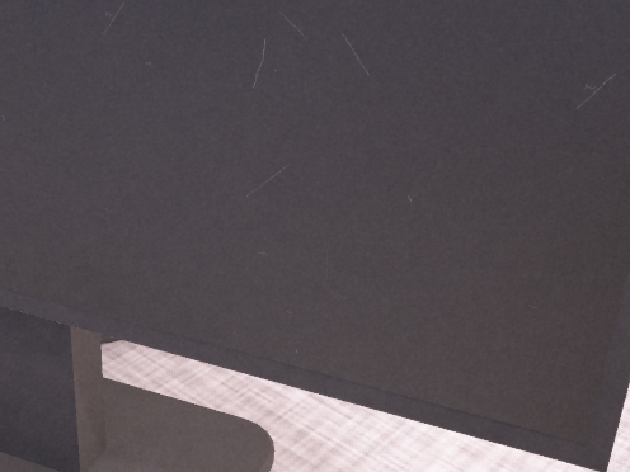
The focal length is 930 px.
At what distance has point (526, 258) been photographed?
0.325 metres

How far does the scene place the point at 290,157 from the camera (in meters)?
0.339

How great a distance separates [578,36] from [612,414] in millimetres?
138

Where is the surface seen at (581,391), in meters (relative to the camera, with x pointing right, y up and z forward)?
(0.095, -0.056, 0.340)

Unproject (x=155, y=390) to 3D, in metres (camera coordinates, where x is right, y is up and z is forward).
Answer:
(-0.095, -0.092, 0.553)

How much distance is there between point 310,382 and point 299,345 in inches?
0.70

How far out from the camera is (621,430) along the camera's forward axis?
550mm

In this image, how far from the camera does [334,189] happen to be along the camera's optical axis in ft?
1.110

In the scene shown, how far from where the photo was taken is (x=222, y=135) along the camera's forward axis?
1.129 feet

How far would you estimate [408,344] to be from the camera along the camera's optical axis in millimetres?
357

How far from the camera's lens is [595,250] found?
12.41 inches

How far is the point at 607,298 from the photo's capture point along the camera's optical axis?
1.054 ft

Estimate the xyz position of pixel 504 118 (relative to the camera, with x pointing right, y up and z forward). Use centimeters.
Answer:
(6.2, 3.8, 30.6)

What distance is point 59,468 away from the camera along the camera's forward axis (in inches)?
18.64
